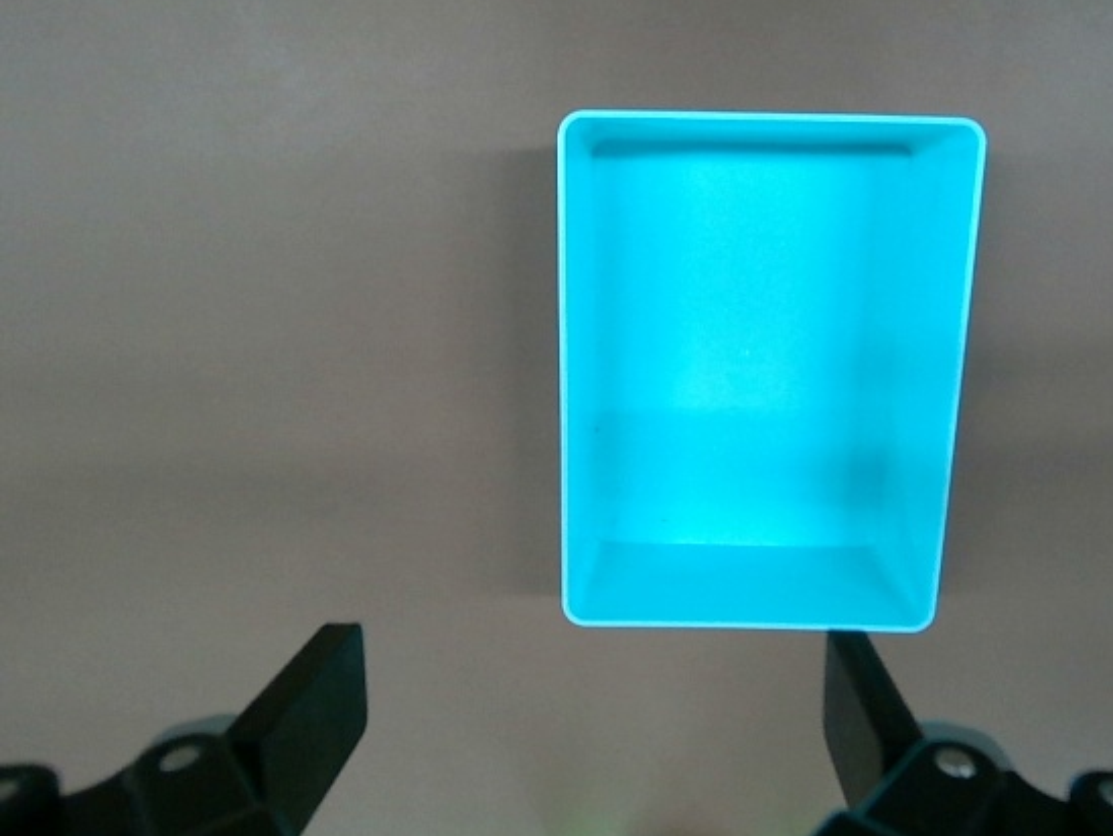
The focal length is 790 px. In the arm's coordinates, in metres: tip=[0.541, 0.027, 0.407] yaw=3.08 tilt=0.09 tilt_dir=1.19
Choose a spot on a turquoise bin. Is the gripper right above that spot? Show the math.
Turquoise bin: at (767, 266)
Going straight down, the gripper lands at: (647, 335)
Error right in the picture ≈ 0.082 m
Error up in the picture ≈ 0.046 m
Picture right, in the arm's axes = (cos(yaw), sin(yaw)) = (cos(3.08), sin(3.08)) = (-0.998, 0.062)
Picture up, in the arm's axes = (-sin(yaw), cos(yaw)) = (-0.062, -0.998)
Move = error right * picture right + error up * picture up = 0.082 * (-0.998, 0.062) + 0.046 * (-0.062, -0.998) = (-0.085, -0.041) m
Target = tip + move = (0.541, 0.027) + (-0.085, -0.041) = (0.456, -0.014) m
Distance to move = sqrt((-0.085)^2 + (-0.041)^2) = 0.094 m
Lined up (within 0.02 m)? 0.094 >= 0.02, so no
